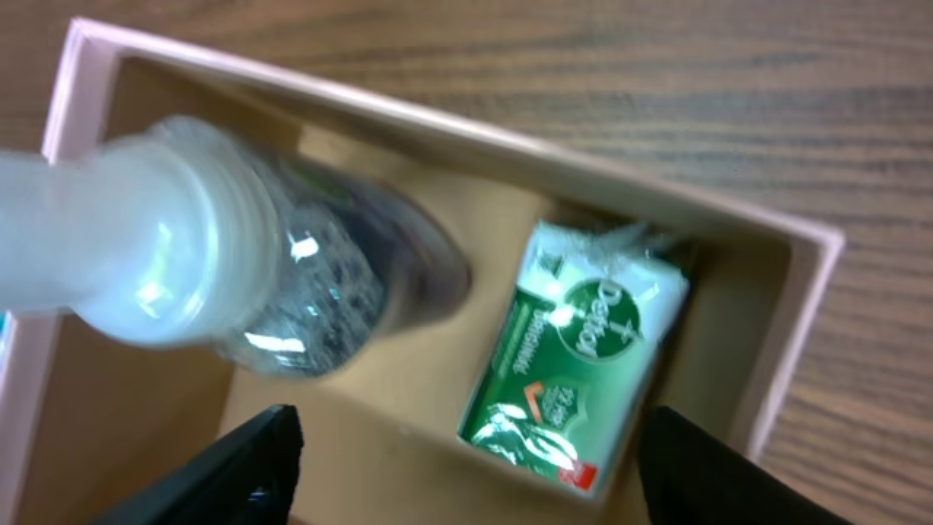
To move the view from the green packet @ <598, 298> over to the bottle @ <201, 239>, should the frame pan right or left?
Left.
Which direction, left or right as seen by the camera, moves the green packet @ <598, 298> horizontally farther from the bottle @ <201, 239>?
Right.
Does the green packet @ <598, 298> miss out on being the more distant of it and the bottle @ <201, 239> from the lens?
No.
